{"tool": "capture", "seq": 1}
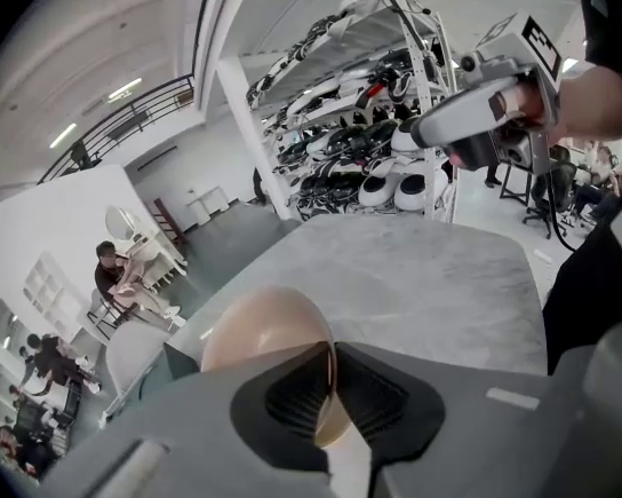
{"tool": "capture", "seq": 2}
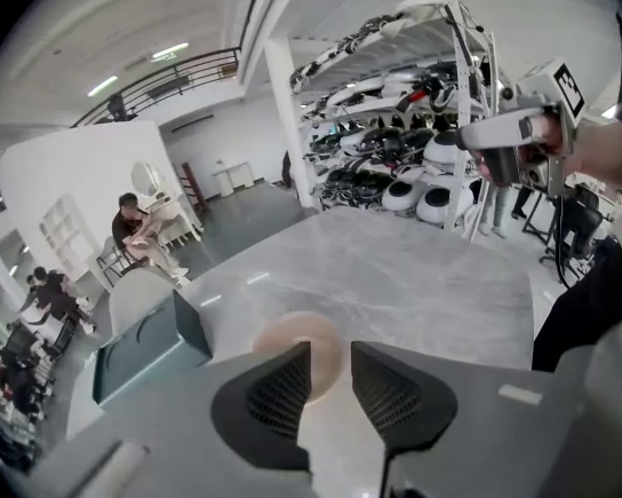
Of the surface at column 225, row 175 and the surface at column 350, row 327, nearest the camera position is the surface at column 350, row 327.
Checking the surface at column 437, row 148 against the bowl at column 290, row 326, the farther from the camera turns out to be the surface at column 437, row 148.
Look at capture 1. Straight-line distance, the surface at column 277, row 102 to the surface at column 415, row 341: 2.6 m.
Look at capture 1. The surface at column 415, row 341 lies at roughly 0.2 m from the camera.
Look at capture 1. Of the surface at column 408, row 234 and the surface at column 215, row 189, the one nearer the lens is the surface at column 408, row 234.
